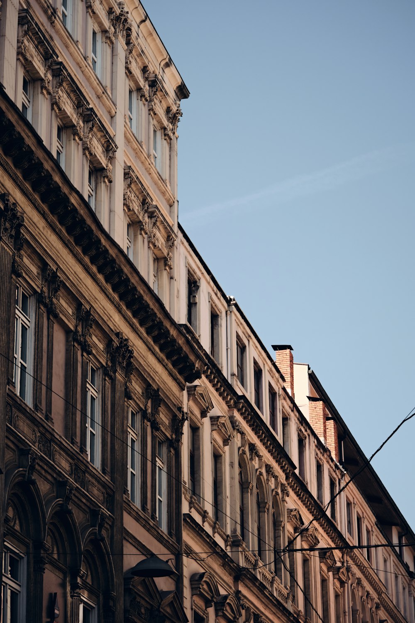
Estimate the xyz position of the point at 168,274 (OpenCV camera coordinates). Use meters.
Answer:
(-1.10, -1.04, 35.84)

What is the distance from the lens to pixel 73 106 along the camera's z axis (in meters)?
29.4

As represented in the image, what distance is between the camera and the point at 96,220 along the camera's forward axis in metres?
28.0

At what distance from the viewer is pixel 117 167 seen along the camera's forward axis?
105 ft

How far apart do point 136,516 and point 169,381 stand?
531 cm

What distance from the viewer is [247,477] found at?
135 ft

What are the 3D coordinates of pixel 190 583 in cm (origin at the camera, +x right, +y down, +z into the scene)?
(-45, 726, 3378)

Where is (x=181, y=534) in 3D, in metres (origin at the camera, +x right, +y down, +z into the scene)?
(-0.67, 5.83, 33.03)

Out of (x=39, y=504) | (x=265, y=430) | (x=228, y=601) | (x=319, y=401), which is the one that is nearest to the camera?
(x=39, y=504)

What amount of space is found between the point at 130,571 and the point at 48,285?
670 cm

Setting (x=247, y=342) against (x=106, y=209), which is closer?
(x=106, y=209)

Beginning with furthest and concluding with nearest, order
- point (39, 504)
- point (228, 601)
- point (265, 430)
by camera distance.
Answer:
point (265, 430), point (228, 601), point (39, 504)

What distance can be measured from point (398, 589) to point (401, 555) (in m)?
3.62

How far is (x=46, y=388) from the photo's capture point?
25266 millimetres

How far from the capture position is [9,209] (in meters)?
24.2

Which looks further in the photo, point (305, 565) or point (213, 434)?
point (305, 565)

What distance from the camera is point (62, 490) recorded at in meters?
25.0

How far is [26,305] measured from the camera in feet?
82.7

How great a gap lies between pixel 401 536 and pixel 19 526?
55377mm

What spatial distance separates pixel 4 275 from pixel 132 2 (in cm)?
1319

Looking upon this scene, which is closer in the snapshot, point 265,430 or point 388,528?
point 265,430

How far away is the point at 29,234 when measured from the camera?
25125mm

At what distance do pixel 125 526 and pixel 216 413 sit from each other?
10.6 metres
